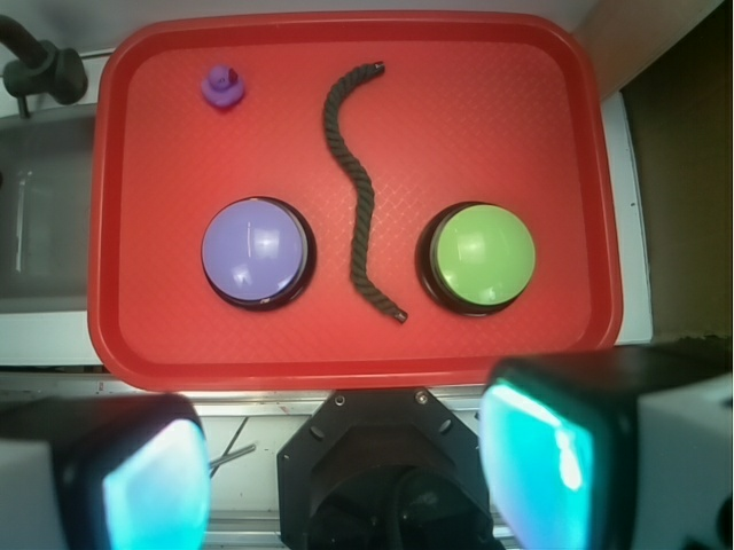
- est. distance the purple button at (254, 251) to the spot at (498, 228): 6.8 inches
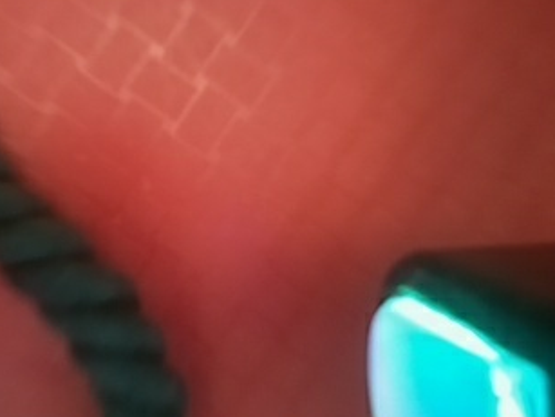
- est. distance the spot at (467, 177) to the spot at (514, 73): 0.8 inches
